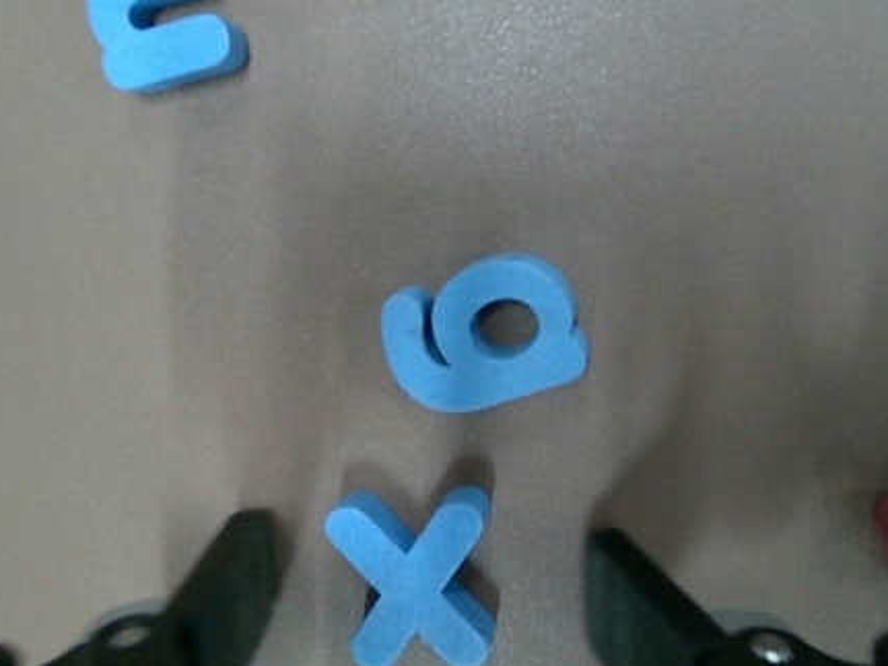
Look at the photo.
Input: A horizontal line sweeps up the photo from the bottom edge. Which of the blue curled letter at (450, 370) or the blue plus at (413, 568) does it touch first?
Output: The blue plus
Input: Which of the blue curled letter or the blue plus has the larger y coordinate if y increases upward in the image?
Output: The blue curled letter
